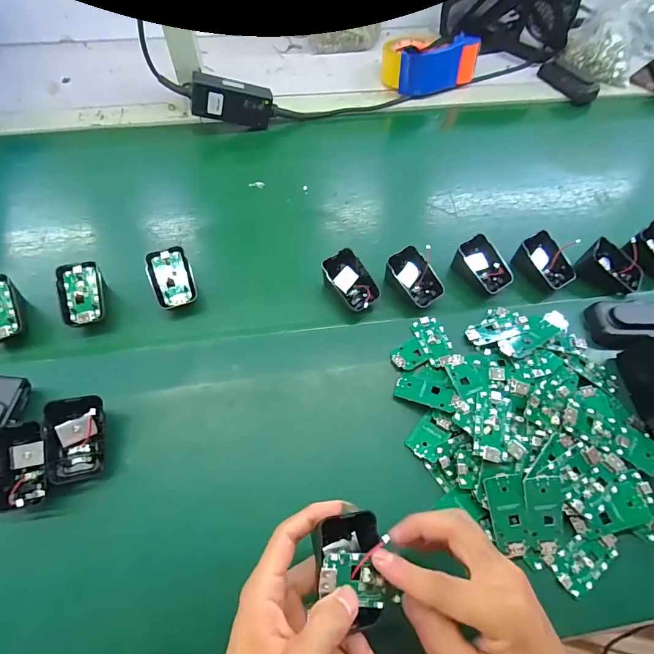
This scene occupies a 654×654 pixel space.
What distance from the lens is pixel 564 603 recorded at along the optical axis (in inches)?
12.29

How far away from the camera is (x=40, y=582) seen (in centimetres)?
31.1

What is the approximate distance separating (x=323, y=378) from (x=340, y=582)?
181mm

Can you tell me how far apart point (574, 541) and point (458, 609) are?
0.562 ft

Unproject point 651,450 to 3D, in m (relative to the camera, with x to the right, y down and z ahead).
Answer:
(0.305, 0.116, 0.360)

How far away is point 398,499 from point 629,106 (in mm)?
828

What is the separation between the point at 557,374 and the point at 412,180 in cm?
53.1

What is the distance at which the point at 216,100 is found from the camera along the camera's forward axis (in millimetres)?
558

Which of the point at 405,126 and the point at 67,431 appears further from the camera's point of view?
the point at 405,126

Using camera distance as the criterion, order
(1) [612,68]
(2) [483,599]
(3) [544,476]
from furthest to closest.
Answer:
(1) [612,68]
(3) [544,476]
(2) [483,599]

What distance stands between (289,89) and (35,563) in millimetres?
768

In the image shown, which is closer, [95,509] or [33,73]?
[95,509]

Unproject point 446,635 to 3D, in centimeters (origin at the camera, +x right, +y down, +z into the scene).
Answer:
(7.3, 18.8, 23.3)

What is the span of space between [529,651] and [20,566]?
37.9 cm

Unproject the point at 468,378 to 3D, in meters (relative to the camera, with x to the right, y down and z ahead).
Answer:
(0.138, 0.050, 0.374)

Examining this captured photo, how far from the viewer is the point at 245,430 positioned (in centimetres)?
36.9

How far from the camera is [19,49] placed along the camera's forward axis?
2.384 feet

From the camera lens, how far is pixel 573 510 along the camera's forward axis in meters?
0.33

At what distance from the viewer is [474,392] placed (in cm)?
36.5

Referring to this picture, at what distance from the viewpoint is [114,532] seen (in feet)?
1.07

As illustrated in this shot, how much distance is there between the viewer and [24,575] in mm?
312

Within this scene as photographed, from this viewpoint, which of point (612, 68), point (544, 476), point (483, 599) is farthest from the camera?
point (612, 68)

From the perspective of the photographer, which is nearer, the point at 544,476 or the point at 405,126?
the point at 544,476
